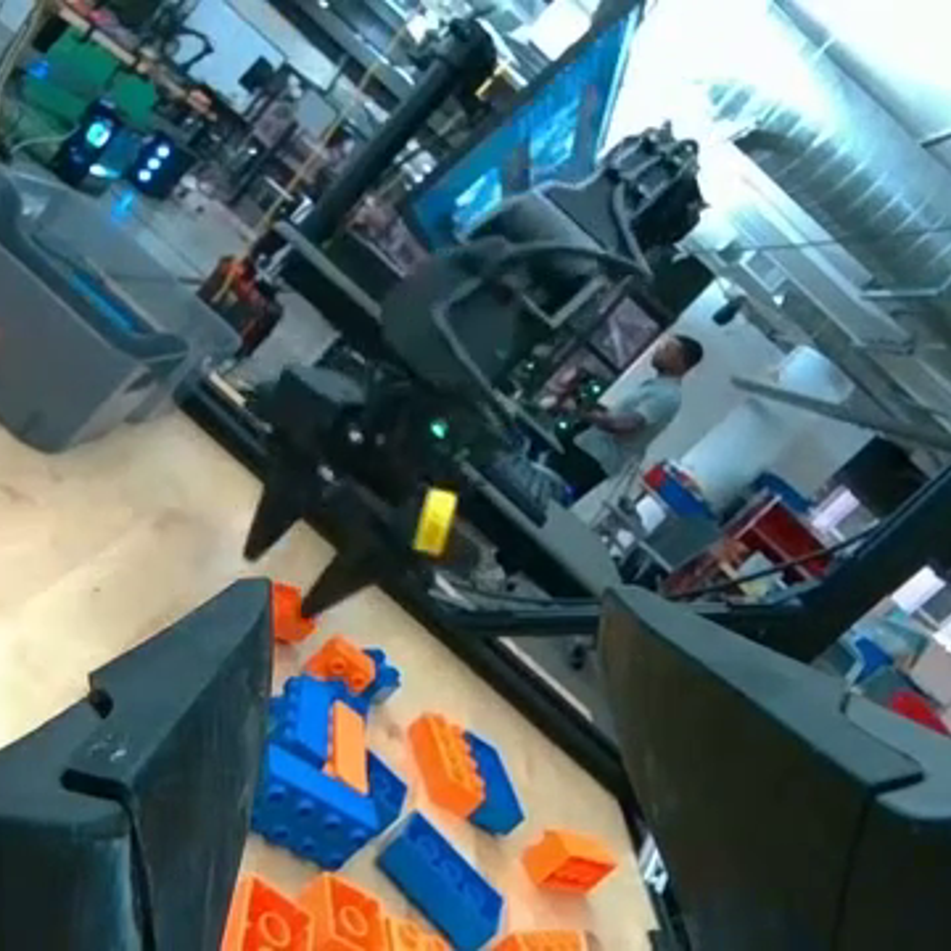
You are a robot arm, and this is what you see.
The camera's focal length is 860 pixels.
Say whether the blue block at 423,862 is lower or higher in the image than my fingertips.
lower

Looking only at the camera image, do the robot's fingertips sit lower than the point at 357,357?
yes

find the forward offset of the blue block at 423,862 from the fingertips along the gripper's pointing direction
23.8 cm

